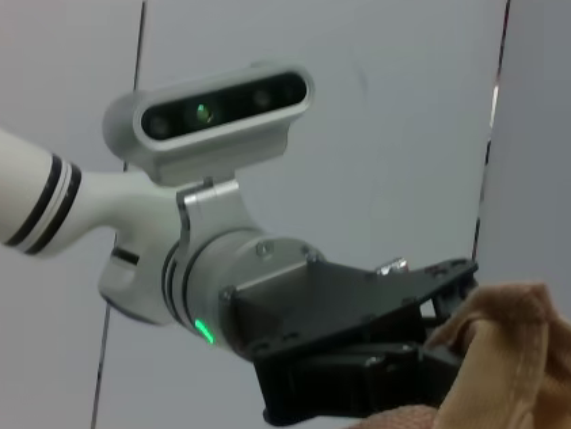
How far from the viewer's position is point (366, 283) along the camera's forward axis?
29.3 cm

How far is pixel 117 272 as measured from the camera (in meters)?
0.46

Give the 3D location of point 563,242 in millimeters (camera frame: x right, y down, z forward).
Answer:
(282, 28, 821)

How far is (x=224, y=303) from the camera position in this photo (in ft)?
1.09

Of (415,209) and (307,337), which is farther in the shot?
(415,209)

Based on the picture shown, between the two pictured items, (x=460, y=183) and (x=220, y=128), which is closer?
(x=220, y=128)

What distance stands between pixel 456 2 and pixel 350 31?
0.439ft

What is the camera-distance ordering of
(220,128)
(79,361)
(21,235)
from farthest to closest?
(79,361) > (21,235) > (220,128)

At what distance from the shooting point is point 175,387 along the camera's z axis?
846 millimetres

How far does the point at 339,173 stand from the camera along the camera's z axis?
0.89 metres

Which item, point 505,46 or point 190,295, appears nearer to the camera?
point 190,295

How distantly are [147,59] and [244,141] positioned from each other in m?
0.49

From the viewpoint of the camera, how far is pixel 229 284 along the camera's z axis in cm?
33.5

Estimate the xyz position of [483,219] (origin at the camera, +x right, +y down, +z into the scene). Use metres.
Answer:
(0.233, 0.006, 0.957)

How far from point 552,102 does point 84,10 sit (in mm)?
480

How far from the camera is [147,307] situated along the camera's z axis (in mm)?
438

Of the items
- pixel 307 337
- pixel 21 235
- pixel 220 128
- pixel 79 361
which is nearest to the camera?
pixel 307 337

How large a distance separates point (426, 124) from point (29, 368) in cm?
48.6

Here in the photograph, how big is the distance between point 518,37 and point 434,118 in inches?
5.19

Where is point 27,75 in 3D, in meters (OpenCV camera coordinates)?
(-0.239, -0.130, 0.783)

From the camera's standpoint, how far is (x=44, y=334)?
0.80m

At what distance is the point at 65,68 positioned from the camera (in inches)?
31.20

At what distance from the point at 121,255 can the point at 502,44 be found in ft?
2.05
